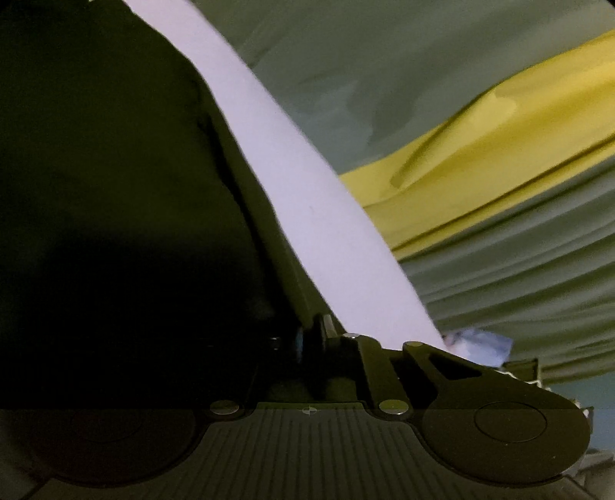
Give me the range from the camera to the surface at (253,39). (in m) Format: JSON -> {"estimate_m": 0.706}
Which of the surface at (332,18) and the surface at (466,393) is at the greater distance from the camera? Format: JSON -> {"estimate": "surface at (332,18)"}
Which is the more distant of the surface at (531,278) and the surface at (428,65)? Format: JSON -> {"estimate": "surface at (531,278)"}
